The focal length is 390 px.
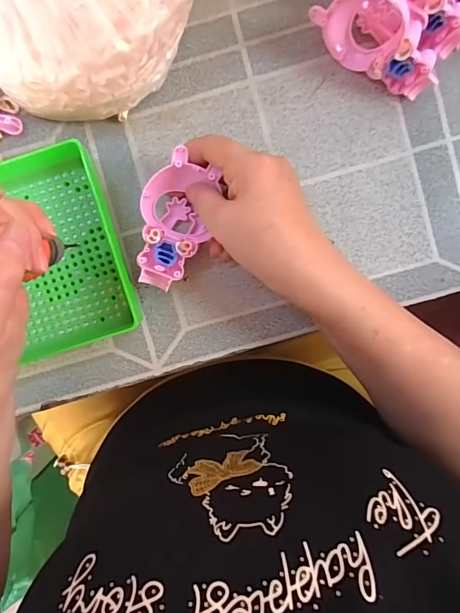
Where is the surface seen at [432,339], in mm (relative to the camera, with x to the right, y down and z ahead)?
(139, 22, 281)

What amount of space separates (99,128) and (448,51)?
0.910 feet

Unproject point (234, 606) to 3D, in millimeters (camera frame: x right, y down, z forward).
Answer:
(1, 123, 166)

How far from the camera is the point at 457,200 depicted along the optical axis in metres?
0.324

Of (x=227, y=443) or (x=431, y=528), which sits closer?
(x=431, y=528)

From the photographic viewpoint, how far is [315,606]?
0.538ft

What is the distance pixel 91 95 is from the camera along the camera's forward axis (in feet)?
0.878

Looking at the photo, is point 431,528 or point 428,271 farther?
point 428,271

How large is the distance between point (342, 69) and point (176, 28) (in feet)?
0.439

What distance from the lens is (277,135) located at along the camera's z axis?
0.317m

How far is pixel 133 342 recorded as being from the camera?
0.327m

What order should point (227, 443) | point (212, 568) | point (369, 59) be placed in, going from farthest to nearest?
point (369, 59), point (227, 443), point (212, 568)

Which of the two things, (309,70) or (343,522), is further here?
(309,70)

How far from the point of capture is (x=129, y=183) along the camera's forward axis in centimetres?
31.6

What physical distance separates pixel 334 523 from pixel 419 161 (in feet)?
0.902

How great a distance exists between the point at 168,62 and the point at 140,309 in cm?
19.6

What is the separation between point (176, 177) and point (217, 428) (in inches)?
7.51

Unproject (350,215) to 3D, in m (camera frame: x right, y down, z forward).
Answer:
(0.097, -0.075, 0.323)

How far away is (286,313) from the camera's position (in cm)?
32.8

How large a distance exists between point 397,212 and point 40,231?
0.886 feet

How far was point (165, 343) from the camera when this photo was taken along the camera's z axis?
12.91 inches

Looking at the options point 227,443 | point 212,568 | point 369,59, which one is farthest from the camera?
point 369,59

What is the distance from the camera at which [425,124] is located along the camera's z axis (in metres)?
0.317
